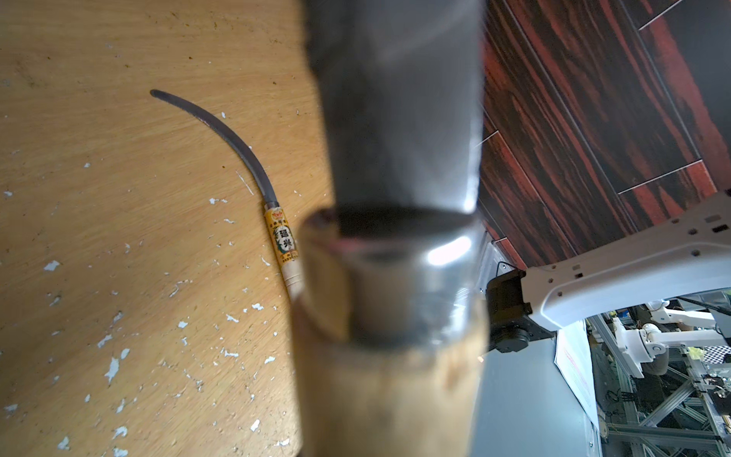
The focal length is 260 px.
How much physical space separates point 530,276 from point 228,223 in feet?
1.163

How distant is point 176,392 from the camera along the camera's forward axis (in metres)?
0.208

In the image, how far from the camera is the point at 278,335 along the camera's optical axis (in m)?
0.267

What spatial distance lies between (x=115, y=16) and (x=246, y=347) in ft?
1.158

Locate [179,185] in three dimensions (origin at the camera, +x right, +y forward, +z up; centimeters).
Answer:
(-18.4, 26.4, 3.9)

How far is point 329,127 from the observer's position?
2.81 inches

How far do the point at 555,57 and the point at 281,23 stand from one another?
0.471 meters

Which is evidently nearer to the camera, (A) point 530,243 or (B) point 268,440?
(B) point 268,440

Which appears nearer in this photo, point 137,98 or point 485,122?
point 137,98

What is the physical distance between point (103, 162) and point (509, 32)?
59.2 cm

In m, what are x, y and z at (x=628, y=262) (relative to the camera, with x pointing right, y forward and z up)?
(0.251, 0.235, -0.030)

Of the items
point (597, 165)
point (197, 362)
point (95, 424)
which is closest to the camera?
point (95, 424)

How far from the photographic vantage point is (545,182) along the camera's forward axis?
529 millimetres

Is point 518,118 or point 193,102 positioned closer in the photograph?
point 193,102

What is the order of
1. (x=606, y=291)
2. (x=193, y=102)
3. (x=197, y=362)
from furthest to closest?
(x=193, y=102) > (x=606, y=291) > (x=197, y=362)

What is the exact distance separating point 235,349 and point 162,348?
0.054 metres

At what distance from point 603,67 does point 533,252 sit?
0.366 meters

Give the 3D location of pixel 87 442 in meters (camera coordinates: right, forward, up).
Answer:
(-0.182, 0.175, -0.131)

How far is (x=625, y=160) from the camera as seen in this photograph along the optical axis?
1.460ft

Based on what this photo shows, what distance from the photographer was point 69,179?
21.8 centimetres

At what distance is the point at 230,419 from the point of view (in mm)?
220

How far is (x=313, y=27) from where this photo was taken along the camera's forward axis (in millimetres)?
65

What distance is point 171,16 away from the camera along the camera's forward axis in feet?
1.077
